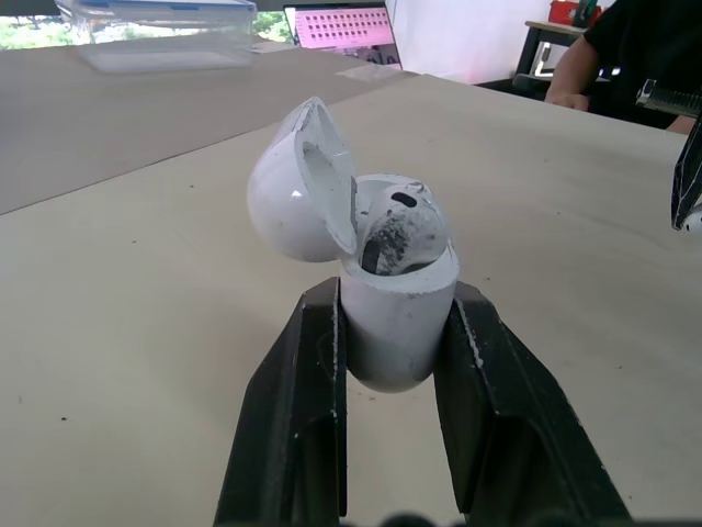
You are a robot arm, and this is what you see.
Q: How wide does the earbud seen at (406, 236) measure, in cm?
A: Somewhere near 1.4 centimeters.
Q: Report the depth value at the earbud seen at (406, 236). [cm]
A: Roughly 6.9 centimeters.
